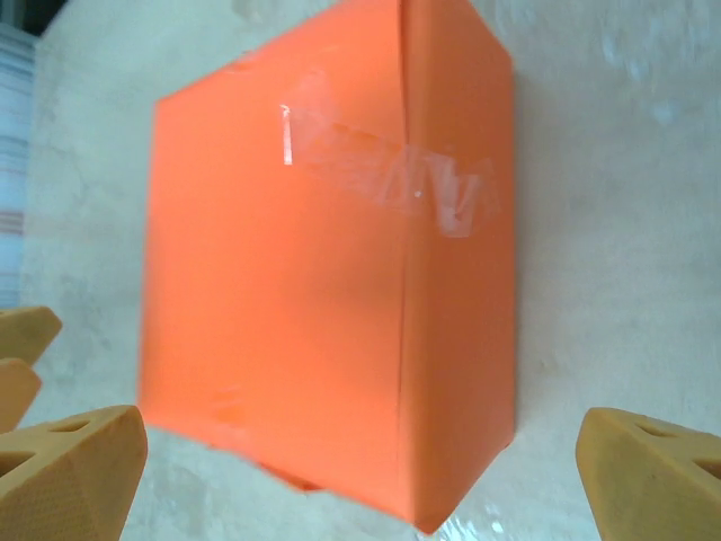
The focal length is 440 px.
If I'm looking through this camera, how far away is the spot at (553, 432)? [centimeters]
16 centimeters
camera to the spot at (216, 516) distance pls
[centimeters]
27 centimeters
Please give distance of the spot at (553, 432) from the spot at (205, 510). [centimeters]
23 centimeters
How much distance separates the camera from the spot at (205, 510)? [centimeters]
28 centimeters
Roughly how much farther back than the spot at (616, 450) is the spot at (354, 402)? [centimeters]
4 centimeters
